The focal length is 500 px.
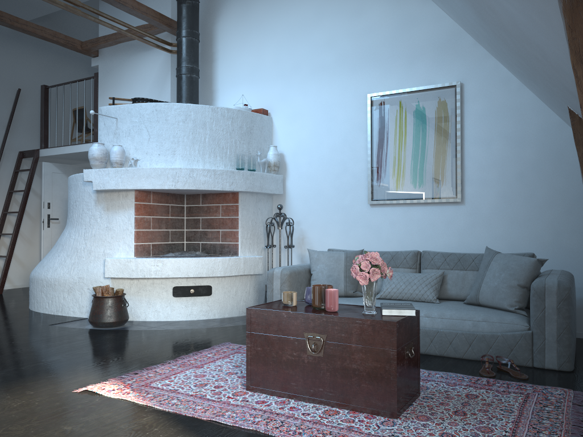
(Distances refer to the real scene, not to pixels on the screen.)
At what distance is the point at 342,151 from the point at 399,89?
0.89m

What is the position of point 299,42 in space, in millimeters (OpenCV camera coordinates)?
(90, -2057, 5914)

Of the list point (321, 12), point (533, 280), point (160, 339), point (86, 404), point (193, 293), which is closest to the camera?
point (86, 404)

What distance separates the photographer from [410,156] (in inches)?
204

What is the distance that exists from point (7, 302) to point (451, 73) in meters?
6.10

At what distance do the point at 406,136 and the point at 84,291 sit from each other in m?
3.81

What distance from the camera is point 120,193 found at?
5.39m

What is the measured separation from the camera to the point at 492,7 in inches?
121

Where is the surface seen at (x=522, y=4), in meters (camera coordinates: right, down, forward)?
(1.14, -1.05, 2.48)

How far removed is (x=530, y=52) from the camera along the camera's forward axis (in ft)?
10.8

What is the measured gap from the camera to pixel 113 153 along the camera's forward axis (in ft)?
17.2

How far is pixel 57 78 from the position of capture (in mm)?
8918

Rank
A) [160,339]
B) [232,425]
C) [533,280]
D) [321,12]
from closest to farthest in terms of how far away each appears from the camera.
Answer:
[232,425] < [533,280] < [160,339] < [321,12]

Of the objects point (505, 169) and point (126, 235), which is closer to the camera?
point (505, 169)

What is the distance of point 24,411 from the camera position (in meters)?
2.64

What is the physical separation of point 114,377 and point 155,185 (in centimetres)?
240

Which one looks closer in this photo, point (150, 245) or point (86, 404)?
point (86, 404)

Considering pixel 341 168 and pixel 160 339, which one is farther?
pixel 341 168

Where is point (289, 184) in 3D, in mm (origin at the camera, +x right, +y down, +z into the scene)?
(-23, -399, 5940)

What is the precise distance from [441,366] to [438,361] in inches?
4.8

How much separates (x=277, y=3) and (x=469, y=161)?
118 inches

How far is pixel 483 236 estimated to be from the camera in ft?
15.9

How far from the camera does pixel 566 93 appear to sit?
3404 mm
